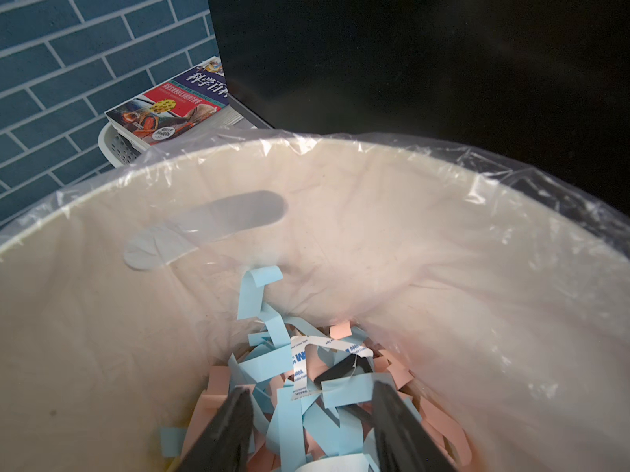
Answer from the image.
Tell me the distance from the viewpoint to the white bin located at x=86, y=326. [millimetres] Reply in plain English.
Its depth is about 126 mm.
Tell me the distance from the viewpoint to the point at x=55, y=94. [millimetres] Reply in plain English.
Its depth is about 432 mm.
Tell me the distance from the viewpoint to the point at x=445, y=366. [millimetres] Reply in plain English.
Its depth is about 192 mm.
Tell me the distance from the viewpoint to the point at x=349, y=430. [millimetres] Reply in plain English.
Its depth is about 208 mm.
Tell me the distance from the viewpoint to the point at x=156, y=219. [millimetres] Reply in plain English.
Its depth is about 130 mm.
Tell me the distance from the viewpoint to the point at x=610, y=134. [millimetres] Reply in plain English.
Its depth is about 115 mm.
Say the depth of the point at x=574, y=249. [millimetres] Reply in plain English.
Somewhere near 98 mm.
